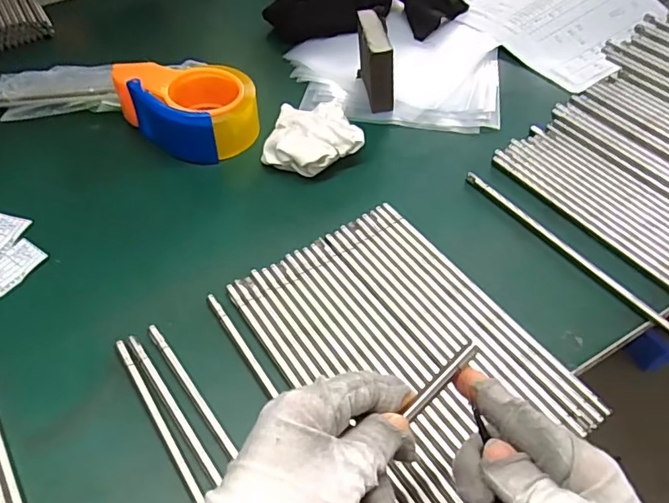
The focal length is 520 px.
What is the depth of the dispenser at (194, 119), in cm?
54.4
